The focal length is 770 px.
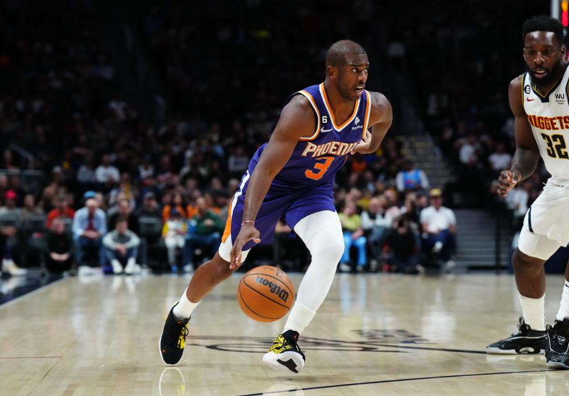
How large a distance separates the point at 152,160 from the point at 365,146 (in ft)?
40.6

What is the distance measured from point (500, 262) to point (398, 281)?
3.36 metres

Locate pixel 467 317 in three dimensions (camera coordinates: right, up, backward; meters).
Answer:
(1.79, -1.17, -7.57)

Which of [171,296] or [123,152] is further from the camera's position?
[123,152]

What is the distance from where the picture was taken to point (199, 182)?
1594 centimetres

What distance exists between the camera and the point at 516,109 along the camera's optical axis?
17.4ft

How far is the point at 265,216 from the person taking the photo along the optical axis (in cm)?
493

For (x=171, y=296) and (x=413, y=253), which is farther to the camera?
(x=413, y=253)

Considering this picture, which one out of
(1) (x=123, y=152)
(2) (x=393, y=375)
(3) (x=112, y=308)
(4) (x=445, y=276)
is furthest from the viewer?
(1) (x=123, y=152)

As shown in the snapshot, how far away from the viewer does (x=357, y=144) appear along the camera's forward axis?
5.16 meters

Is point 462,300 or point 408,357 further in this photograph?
point 462,300

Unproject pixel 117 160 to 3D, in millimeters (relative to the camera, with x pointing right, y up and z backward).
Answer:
(-3547, 786, -16404)

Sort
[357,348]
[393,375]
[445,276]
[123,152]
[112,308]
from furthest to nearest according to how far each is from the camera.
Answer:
[123,152] → [445,276] → [112,308] → [357,348] → [393,375]

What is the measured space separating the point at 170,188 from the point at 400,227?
14.7ft

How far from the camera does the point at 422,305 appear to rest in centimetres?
868

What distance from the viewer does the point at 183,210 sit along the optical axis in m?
14.3

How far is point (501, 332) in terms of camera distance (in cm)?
646

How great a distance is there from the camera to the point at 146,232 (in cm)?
1399

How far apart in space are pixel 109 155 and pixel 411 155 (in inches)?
280

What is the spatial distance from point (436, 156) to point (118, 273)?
28.2 feet

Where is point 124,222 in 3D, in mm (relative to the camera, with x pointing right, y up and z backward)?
(-2784, -435, -13508)

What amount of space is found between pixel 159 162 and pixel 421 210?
5973 millimetres

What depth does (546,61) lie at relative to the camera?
4930 millimetres
